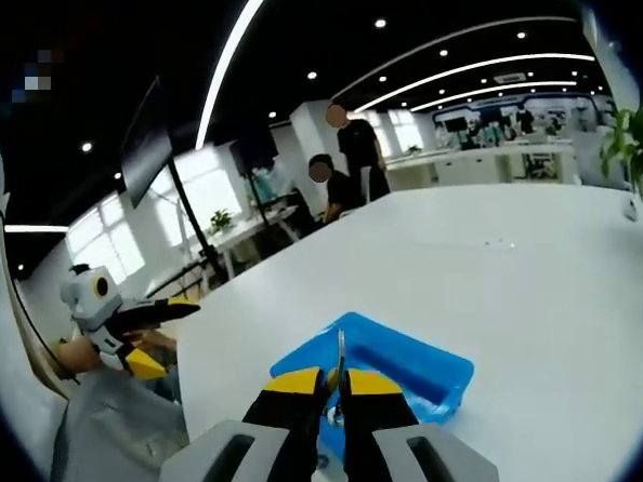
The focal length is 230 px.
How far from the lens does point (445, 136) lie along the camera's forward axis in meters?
4.338

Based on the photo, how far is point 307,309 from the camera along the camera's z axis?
16.08 inches

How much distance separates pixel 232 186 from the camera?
405.7 centimetres

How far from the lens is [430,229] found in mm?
545

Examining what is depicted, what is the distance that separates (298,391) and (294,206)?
250.0 centimetres

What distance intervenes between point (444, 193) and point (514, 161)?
3.054 m

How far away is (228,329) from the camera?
43.8 centimetres

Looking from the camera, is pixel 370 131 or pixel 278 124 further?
pixel 278 124

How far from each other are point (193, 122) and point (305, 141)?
6.672 ft

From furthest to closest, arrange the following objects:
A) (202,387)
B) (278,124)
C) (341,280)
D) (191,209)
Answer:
(278,124)
(191,209)
(341,280)
(202,387)

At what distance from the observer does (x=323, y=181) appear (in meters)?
2.110

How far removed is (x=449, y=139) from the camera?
14.080 ft

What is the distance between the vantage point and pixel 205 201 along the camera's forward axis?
379.1 centimetres

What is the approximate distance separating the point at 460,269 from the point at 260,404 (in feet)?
1.250

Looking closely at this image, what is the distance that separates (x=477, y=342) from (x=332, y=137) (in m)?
4.079

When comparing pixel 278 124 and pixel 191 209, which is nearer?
pixel 191 209

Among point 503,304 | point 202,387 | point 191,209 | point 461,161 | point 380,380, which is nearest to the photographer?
point 380,380

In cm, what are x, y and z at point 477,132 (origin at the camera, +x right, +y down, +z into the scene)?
(326.9, -241.4, 366.0)

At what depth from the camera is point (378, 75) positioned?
10.573 ft

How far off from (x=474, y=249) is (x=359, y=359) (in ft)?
1.033

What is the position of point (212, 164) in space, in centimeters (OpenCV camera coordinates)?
(-205.8, -147.4, 384.7)

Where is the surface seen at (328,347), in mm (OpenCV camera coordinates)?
(8, 125, 249)

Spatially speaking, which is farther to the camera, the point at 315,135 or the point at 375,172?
the point at 315,135
